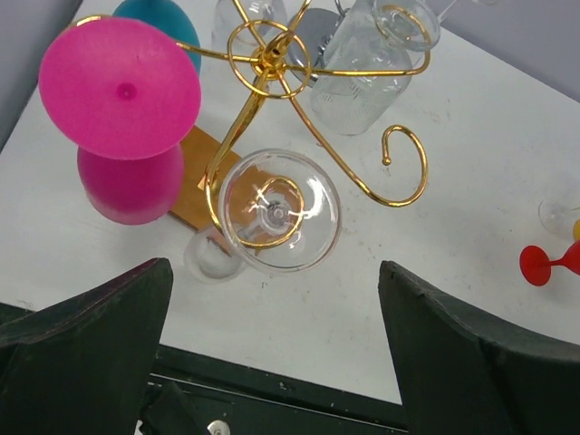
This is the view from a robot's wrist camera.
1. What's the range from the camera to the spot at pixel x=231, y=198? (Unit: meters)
Its depth is about 0.206 m.
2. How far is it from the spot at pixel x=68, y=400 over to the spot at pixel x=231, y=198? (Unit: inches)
Roughly 5.3 in.
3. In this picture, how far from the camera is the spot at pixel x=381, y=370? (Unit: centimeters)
It's 57.6 cm away.
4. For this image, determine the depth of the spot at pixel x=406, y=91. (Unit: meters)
0.712 m, roughly.
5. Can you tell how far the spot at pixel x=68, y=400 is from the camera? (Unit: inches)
3.1 in.
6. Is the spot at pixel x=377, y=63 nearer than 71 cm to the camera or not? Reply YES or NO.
YES
